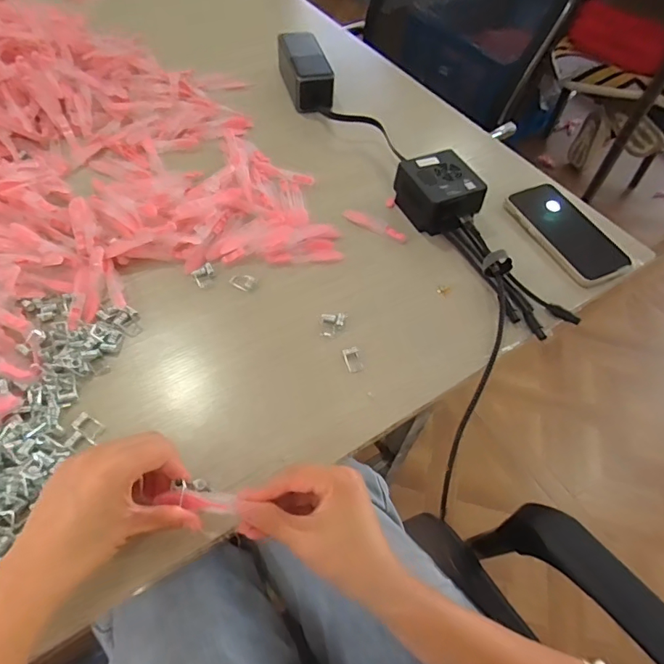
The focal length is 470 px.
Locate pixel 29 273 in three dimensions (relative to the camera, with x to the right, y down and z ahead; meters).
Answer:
(-0.285, -0.055, 0.443)

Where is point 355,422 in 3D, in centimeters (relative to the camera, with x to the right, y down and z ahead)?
(2.1, 7.8, 40.5)

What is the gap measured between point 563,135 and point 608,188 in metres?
0.381

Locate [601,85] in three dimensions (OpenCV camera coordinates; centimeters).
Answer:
(76.1, -69.8, 131.8)

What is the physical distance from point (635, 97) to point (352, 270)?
130.3 cm

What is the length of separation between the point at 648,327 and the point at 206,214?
144.6cm

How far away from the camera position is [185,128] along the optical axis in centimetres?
59.1

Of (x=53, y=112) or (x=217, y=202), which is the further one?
(x=53, y=112)

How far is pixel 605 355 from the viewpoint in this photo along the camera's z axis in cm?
132.6

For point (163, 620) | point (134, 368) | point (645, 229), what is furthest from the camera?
point (645, 229)

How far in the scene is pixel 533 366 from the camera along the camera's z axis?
1.245m

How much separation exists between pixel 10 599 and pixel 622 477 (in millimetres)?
1300

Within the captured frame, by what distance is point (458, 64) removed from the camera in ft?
5.126

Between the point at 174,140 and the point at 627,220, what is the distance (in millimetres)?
1751

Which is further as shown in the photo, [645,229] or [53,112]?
[645,229]

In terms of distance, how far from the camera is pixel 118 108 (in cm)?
60.0

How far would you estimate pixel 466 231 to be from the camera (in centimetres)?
50.4

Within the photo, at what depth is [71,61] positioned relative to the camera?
615 mm

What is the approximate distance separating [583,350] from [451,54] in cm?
105.2

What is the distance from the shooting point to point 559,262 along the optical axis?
0.500 m

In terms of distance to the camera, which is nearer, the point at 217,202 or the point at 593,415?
the point at 217,202

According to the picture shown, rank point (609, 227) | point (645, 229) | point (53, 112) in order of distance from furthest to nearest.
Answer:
point (645, 229), point (53, 112), point (609, 227)

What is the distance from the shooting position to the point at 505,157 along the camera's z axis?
2.025 ft
